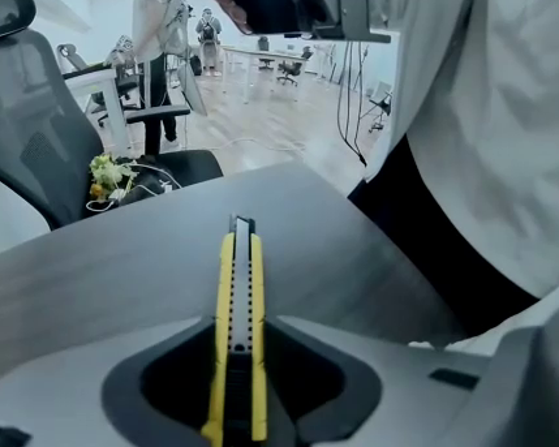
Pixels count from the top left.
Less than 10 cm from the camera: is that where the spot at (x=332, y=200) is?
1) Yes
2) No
2
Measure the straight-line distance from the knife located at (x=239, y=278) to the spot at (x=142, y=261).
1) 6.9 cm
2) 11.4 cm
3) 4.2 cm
1
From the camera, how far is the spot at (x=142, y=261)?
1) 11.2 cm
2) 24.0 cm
1
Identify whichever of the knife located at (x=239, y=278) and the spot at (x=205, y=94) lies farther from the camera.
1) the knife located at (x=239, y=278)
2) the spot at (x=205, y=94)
2
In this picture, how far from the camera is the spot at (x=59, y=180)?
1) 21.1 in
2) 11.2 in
2
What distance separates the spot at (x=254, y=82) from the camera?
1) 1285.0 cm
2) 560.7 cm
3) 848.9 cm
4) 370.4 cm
4
